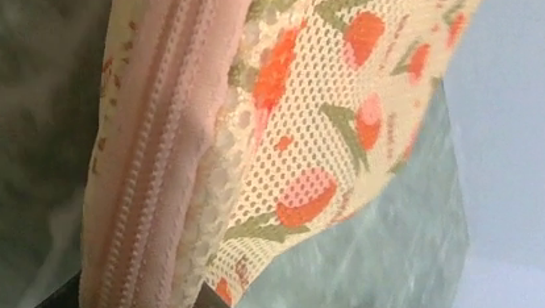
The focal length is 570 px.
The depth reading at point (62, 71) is fifteen centimetres.
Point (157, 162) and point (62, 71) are nine centimetres apart.
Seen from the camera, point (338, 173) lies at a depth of twenty centimetres.
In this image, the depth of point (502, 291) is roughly seventy-four centimetres.
